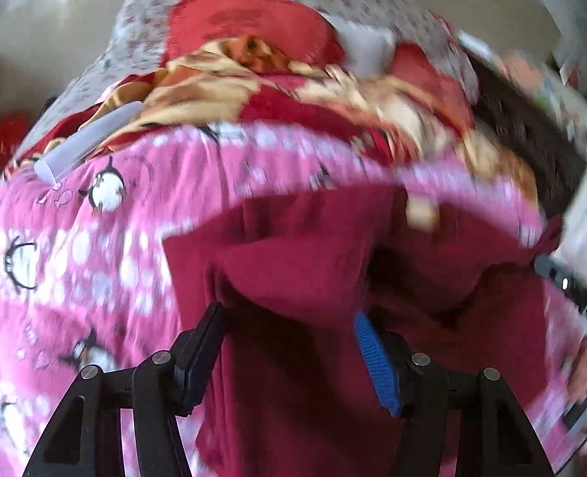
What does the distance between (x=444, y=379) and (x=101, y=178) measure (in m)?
0.246

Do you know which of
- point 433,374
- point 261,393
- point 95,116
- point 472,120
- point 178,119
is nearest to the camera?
point 433,374

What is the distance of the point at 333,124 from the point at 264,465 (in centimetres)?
29.5

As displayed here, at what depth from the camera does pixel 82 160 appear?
181mm

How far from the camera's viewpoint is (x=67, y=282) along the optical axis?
13.6 centimetres

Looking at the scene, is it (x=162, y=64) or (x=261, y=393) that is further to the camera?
(x=162, y=64)

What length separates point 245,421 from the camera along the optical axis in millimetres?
101

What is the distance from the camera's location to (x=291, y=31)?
1.378 feet

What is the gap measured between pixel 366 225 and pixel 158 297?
0.153 meters

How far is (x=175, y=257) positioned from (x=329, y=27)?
594 mm

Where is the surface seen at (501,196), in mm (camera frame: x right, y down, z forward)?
(352, -73, 332)

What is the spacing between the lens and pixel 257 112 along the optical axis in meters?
0.230

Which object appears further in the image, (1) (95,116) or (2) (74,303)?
(1) (95,116)

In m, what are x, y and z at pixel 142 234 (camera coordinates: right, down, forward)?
(-0.108, -0.004, 0.164)

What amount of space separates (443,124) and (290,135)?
299 millimetres

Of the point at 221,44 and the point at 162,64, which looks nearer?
the point at 221,44

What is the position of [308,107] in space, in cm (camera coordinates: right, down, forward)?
(1.6, -14.3, 25.9)

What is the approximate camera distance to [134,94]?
262mm

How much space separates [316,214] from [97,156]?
205 millimetres

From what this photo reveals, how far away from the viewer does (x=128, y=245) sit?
0.524ft

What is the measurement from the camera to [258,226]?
171 mm

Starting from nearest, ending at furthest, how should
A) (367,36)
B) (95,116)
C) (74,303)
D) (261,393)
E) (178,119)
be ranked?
1. (261,393)
2. (74,303)
3. (178,119)
4. (95,116)
5. (367,36)

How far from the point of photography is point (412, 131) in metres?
0.275
